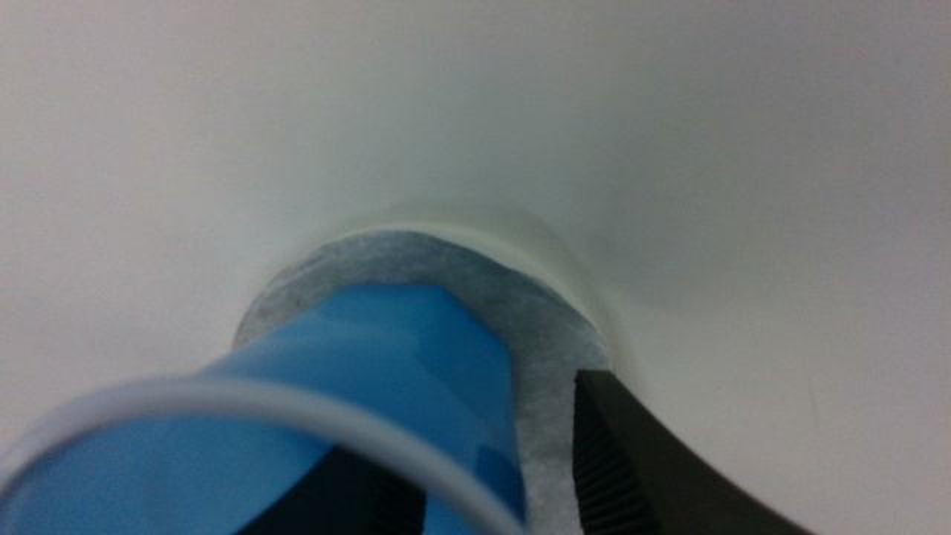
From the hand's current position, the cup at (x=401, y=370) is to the left.
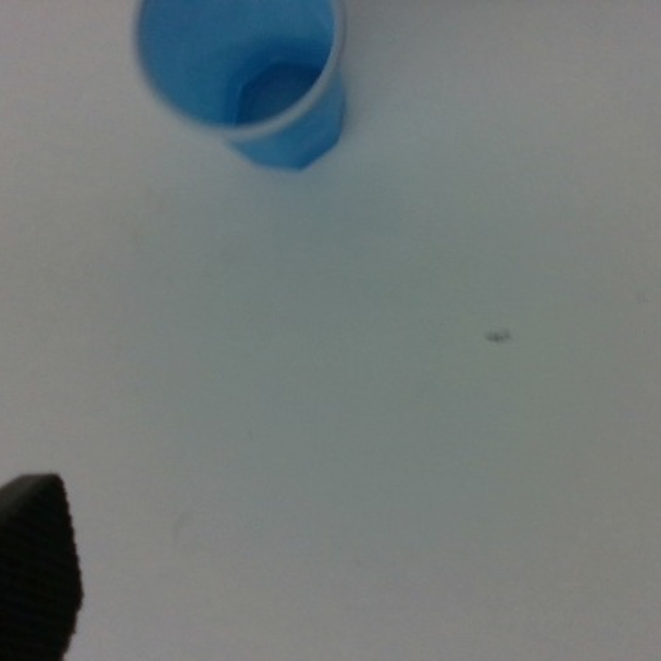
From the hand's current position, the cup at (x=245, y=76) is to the left.
